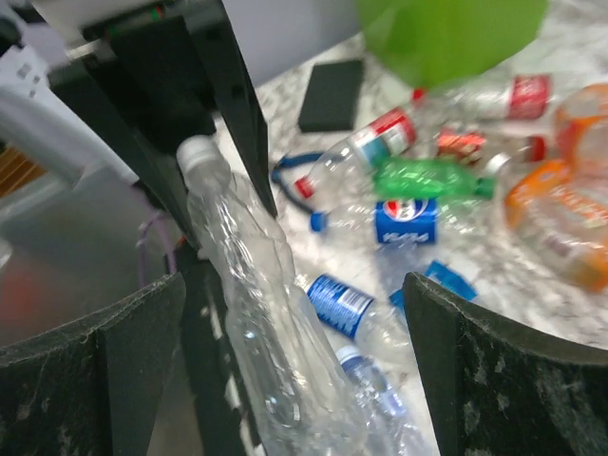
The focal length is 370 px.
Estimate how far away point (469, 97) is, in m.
0.544
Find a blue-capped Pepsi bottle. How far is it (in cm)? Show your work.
Pixel: (362, 223)
Opposite edges: (311, 227), (486, 217)
Apparent size = sqrt((486 - 311)^2 + (227 - 217)^2) = 175 px
Real size ≈ 23.7 cm
Distance = focal length * real size / apparent size = 370 * 23.7 / 175 = 50.1 cm
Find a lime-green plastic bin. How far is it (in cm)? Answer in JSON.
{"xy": [433, 42], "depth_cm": 52.2}
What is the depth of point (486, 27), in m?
0.541
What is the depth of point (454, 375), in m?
0.095
